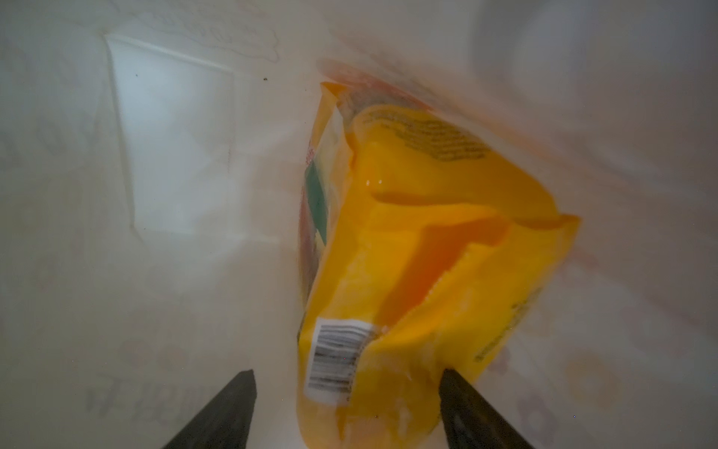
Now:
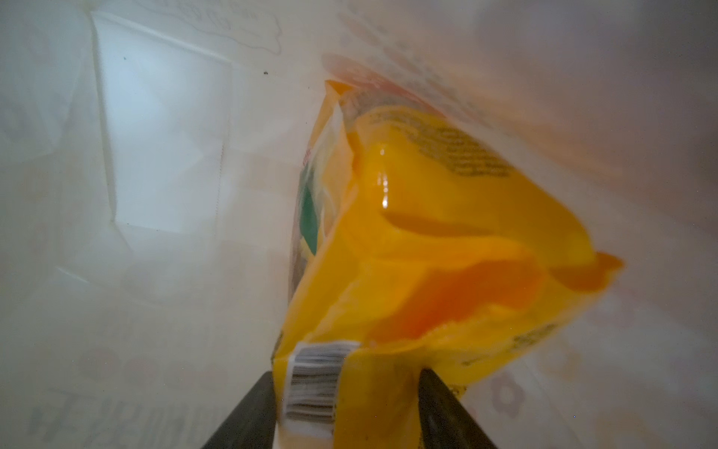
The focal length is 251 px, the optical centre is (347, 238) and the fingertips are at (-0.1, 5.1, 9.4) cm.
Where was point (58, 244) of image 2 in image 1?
[89, 248]
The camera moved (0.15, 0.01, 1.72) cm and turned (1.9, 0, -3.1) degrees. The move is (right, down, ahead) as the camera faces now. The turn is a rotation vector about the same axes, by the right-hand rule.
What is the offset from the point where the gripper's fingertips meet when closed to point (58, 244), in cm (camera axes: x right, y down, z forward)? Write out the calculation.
Match in image 1: (89, 248)
Lens distortion: small
Corrected for the turn = (89, 248) rotated by (-1.9, 0, 3.1) degrees = (88, 242)
Parallax in x = 88 - 58 = 30 px
Pixels from centre = 88 - 347 = -259 px
Depth = (focal length * move right - pixels from centre * move ahead) / parallax = (251 * 0.15 - (-259) * 1.72) / 30 = (37.65 - (-445.48)) / 30 = 483.13 / 30 = 16.1 cm
Right of the camera = (x - centre x) * depth / focal length = (58 - 347) * 16.1 / 251 = -18.5 cm
Down from the camera = (y - centre y) * depth / focal length = (244 - 238) * 16.1 / 251 = 0.4 cm
Offset = (right, down, depth) - fingertips = (-18.5, 0.4, 16.1) - (-0.1, 5.1, 9.4) = (-18.4, -4.7, 6.7) cm
Would the fingertips close on that exact spot? no
